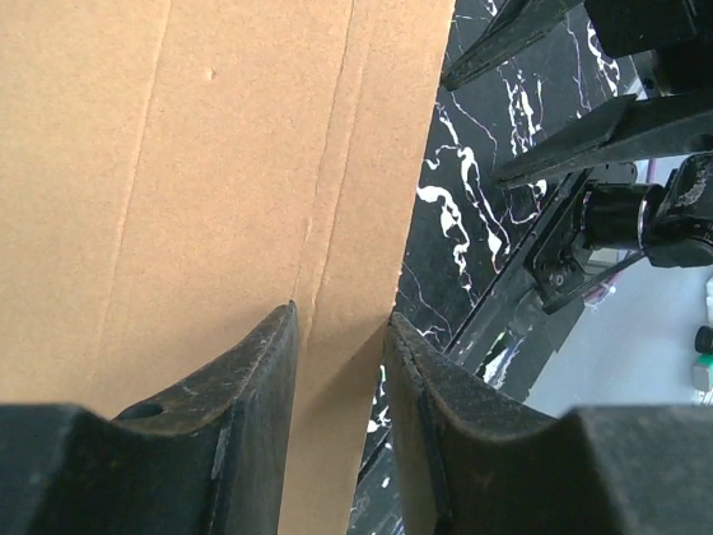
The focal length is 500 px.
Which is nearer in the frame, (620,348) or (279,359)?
(279,359)

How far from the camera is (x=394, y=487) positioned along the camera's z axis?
38.2 centimetres

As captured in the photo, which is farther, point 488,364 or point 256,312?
point 488,364

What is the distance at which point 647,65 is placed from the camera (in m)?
0.229

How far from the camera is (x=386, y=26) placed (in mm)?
152

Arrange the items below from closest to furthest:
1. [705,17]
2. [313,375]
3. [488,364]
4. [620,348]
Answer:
[313,375]
[705,17]
[488,364]
[620,348]

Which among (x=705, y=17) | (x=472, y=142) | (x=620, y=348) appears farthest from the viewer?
(x=620, y=348)

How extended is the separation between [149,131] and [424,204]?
23.1 centimetres

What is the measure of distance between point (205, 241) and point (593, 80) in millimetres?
460

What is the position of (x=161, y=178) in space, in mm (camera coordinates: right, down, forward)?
(-63, -29, 159)

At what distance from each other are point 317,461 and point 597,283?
16.89 inches

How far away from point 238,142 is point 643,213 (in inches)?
15.50

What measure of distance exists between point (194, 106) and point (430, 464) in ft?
0.445

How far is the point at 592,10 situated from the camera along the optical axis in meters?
0.224

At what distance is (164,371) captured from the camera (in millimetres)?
153

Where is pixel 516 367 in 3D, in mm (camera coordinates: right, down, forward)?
(145, 91, 458)

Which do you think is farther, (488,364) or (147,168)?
(488,364)

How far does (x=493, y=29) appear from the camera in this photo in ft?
0.702

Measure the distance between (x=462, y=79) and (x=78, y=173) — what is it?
15.7cm

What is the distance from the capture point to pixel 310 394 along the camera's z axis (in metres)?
0.151

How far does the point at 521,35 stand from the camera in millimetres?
196

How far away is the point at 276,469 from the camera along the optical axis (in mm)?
104

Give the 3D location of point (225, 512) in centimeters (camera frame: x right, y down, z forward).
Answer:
(-1.7, 3.1, 6.3)
